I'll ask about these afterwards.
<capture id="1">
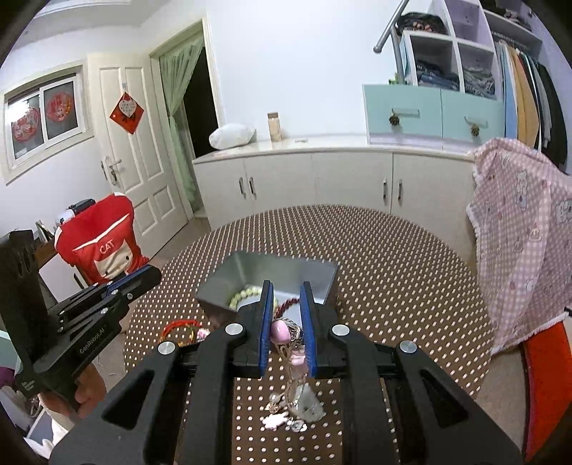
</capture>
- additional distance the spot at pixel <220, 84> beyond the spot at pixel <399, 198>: 475 mm
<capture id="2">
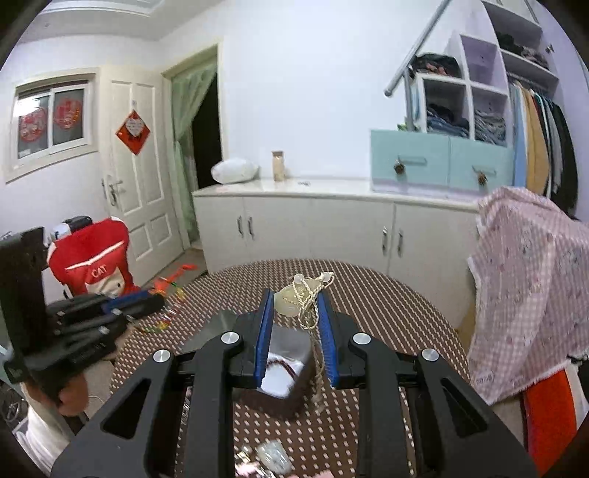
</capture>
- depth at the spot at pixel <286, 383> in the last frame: 187 mm
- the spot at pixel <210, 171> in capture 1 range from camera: 1227 mm
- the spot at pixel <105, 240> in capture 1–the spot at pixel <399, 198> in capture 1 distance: 1340 mm
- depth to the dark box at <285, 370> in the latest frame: 202 mm
